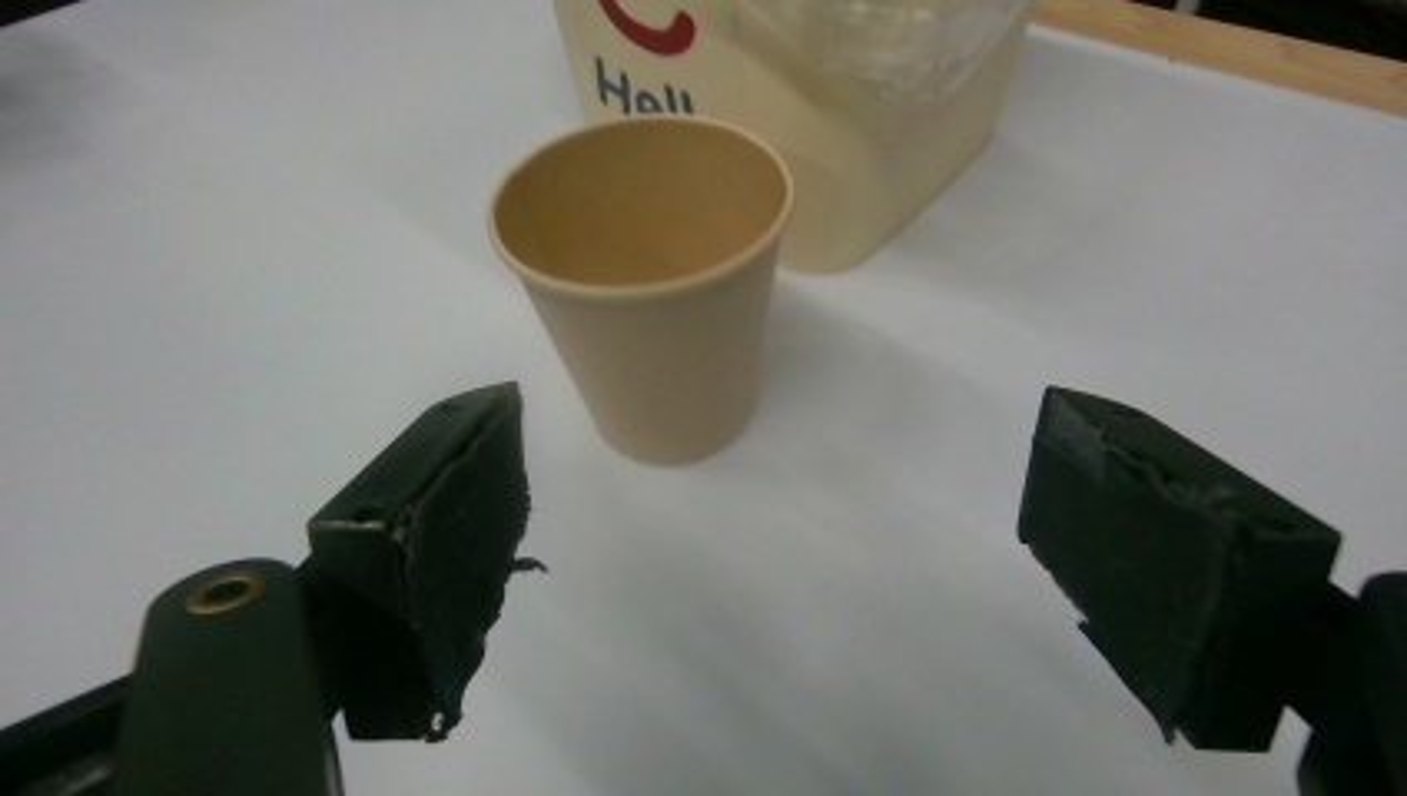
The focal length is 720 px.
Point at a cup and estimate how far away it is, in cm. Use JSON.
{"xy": [642, 207], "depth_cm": 21.6}
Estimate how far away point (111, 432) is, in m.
0.25
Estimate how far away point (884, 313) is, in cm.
25.8
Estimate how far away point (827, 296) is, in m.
0.26
